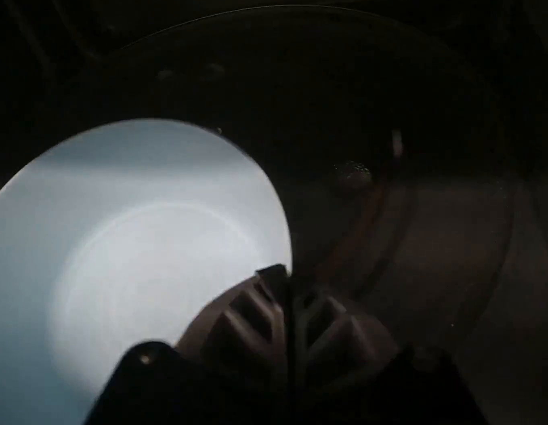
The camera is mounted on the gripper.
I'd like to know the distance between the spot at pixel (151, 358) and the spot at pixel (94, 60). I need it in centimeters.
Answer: About 33.8 cm, straight-line.
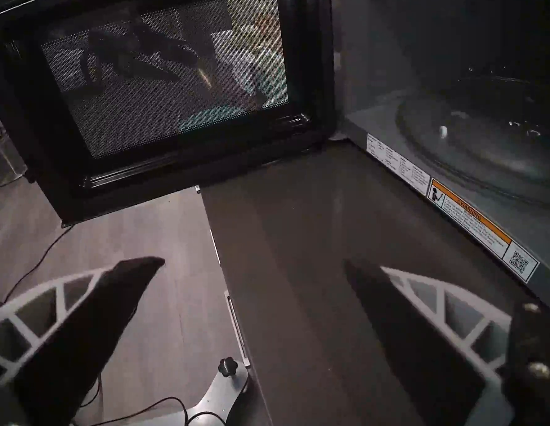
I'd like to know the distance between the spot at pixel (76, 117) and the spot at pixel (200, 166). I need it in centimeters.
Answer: About 16.7 cm, straight-line.
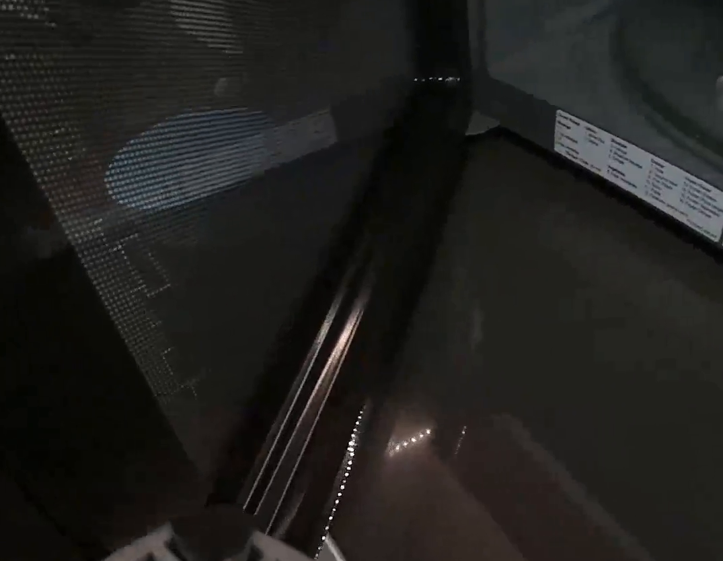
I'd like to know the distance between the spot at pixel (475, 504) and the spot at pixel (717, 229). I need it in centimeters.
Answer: About 18.6 cm, straight-line.
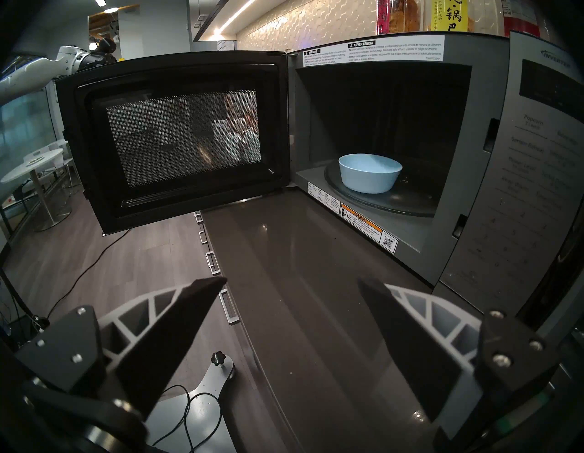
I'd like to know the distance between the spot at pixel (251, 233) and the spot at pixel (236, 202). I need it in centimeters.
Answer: About 13.3 cm, straight-line.
